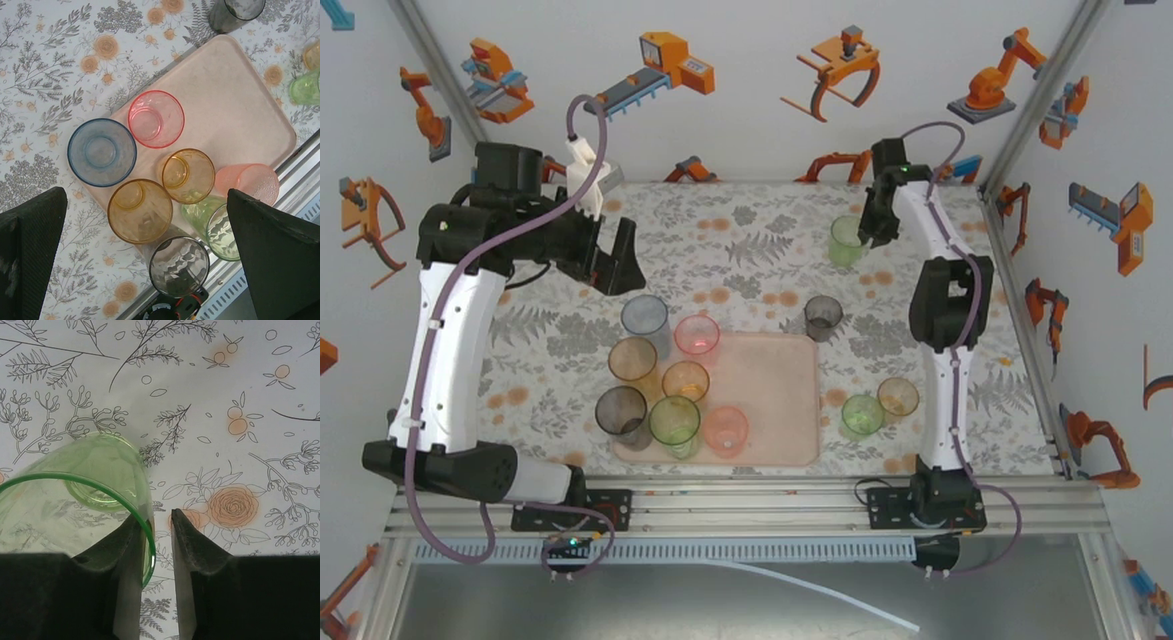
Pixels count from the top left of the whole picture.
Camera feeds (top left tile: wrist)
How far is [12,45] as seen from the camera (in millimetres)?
407

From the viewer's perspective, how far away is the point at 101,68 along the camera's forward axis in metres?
0.443

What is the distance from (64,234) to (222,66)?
0.417 meters

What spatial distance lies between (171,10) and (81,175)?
0.349 meters

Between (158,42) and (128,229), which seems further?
(158,42)

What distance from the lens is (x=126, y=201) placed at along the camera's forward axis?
0.341m

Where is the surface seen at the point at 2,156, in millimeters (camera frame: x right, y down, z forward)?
(-258, -5, 410)

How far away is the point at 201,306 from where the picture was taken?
19.66 inches

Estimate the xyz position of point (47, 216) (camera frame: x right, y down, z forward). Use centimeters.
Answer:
(-5.2, 2.6, 11.7)

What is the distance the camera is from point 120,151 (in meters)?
0.343

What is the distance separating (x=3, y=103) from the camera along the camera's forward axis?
40.7 centimetres

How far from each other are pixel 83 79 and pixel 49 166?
15.8 cm

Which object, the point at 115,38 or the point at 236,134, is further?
the point at 236,134

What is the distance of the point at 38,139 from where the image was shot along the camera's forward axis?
0.423 metres

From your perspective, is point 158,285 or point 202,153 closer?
point 158,285

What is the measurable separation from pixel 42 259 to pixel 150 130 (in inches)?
14.38

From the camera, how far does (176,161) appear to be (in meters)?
0.470
